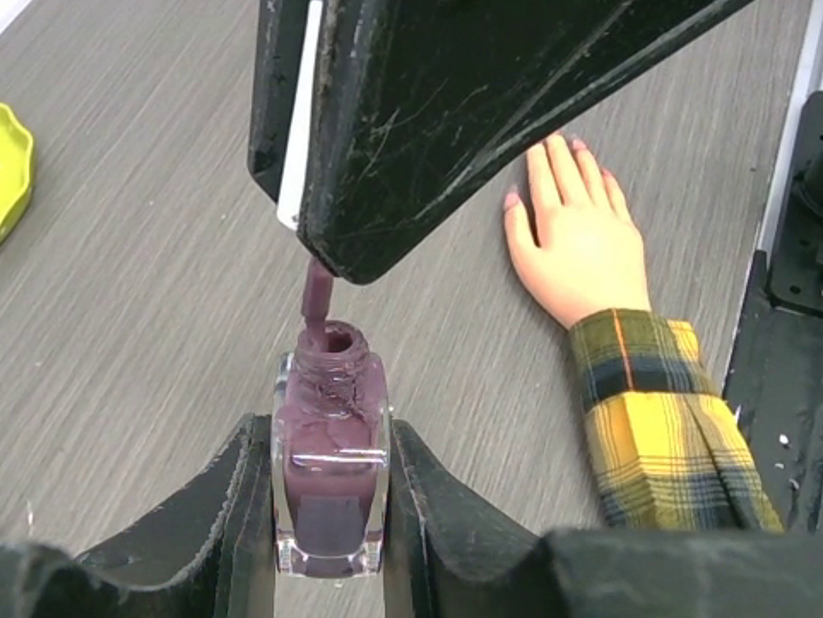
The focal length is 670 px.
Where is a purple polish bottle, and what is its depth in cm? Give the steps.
Pixel: (332, 430)
Edge pixels: (274, 418), (387, 418)
Span in the image = 387 - 274 = 113 px
Physical span ≈ 1.9 cm
Depth = focal length × physical span / span in the image = 670 × 1.9 / 113 = 11.3 cm
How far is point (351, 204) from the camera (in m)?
0.087
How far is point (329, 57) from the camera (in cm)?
7.9
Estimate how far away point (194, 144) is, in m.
0.558
